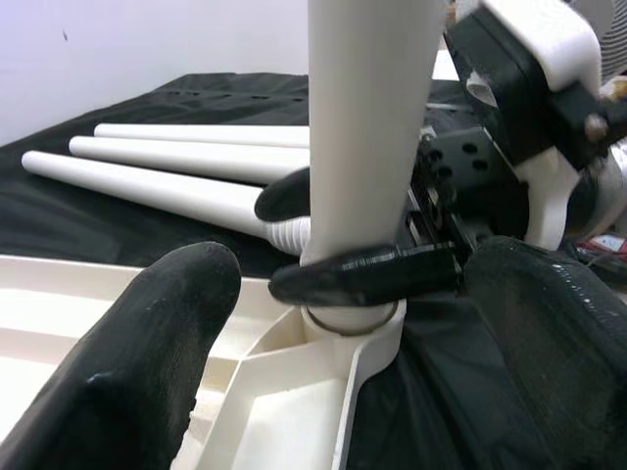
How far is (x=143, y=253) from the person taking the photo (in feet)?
1.044

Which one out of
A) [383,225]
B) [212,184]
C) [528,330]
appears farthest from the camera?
[212,184]

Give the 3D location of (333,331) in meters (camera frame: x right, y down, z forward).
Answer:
(0.006, 0.046, 0.188)

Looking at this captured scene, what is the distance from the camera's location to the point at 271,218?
189 mm

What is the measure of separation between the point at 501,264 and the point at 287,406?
14.0cm

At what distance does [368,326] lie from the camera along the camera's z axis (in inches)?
7.14

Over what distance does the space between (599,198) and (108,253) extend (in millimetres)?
329

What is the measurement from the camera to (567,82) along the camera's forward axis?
0.357 feet

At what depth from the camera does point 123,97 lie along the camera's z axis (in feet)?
2.367

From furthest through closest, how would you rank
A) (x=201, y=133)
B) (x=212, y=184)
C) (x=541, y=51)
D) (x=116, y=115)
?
(x=116, y=115), (x=201, y=133), (x=212, y=184), (x=541, y=51)

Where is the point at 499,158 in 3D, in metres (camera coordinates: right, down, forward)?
(0.072, -0.030, 0.161)

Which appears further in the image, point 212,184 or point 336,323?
point 212,184

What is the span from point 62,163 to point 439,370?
0.419 metres

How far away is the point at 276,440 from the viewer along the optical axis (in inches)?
7.00

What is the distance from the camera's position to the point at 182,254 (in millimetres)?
84

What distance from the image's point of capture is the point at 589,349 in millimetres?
61

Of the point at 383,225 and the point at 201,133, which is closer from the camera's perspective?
the point at 383,225

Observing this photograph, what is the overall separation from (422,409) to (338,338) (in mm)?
49

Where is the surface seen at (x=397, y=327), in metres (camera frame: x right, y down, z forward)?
(0.036, 0.045, 0.189)

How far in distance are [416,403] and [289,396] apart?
2.37 inches

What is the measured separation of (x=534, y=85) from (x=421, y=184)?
0.070 m

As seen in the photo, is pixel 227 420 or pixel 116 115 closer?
pixel 227 420

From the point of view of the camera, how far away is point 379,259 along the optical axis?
15.2 cm
